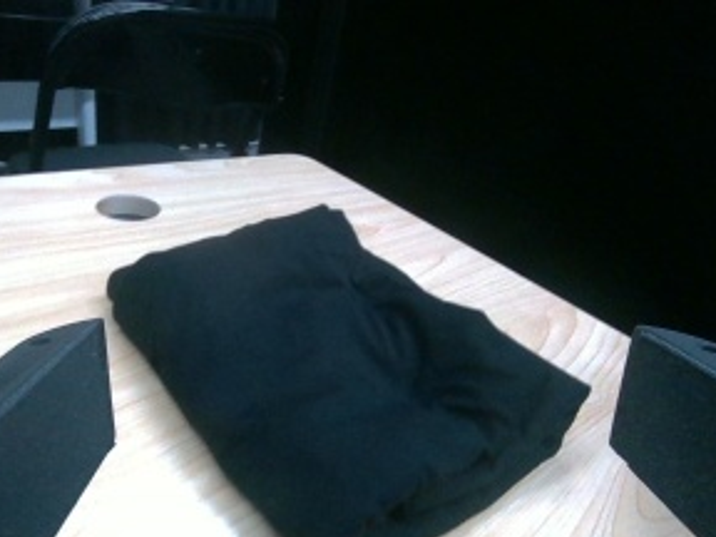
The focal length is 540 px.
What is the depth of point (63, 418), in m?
0.070
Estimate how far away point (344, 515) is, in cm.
18.7
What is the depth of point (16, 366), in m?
0.067
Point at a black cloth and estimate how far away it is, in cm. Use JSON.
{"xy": [374, 411], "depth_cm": 23.7}
